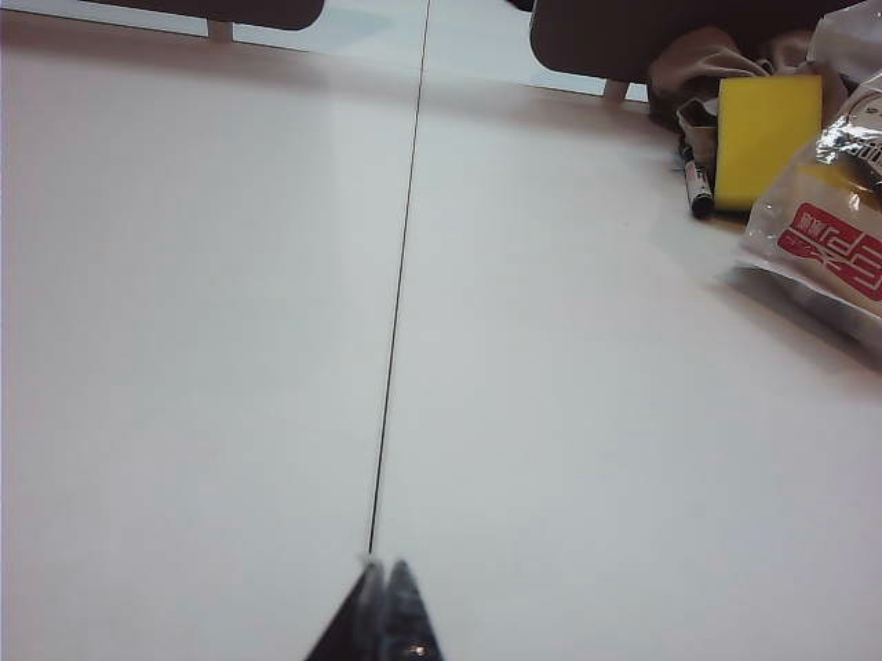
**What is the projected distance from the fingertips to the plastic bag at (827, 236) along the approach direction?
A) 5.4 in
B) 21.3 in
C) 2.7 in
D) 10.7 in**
D

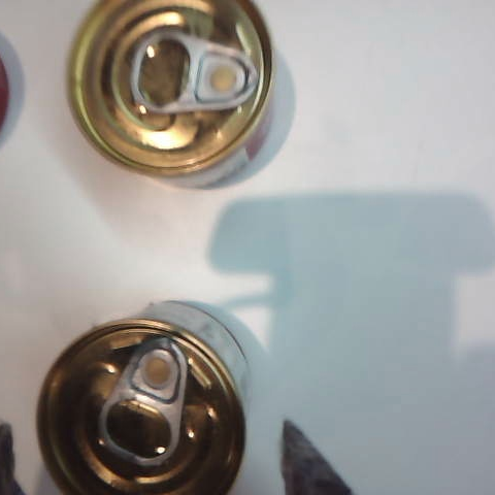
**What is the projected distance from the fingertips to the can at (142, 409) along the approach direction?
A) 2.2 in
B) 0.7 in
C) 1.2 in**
B

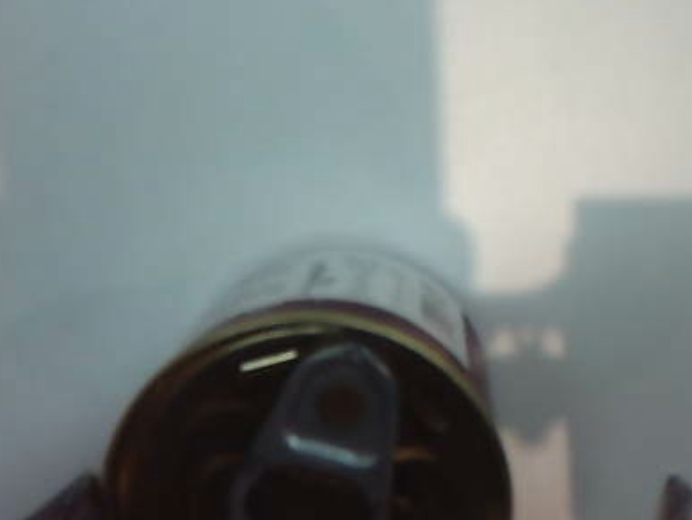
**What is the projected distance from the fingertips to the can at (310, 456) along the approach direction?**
0.3 in

